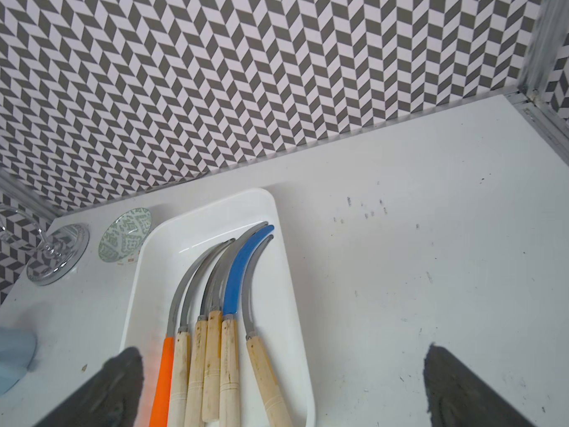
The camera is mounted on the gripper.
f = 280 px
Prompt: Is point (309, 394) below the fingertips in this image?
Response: Yes.

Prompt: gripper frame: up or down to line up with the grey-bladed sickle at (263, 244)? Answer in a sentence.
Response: For pointing at the grey-bladed sickle at (263, 244), the required vertical shift in gripper coordinates is down.

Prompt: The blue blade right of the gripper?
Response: No.

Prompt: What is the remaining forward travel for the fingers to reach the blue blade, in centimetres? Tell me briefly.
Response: Approx. 31.9 cm.

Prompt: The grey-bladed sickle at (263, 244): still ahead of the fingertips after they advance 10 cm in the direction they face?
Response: Yes.

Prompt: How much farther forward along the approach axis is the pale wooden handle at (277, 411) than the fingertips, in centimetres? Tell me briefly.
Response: Around 11.9 cm forward.

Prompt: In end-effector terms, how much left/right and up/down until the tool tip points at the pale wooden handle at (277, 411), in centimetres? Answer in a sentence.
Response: Slide 1.1 cm to the right and 25.2 cm down.

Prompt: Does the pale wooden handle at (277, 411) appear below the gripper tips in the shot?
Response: Yes.

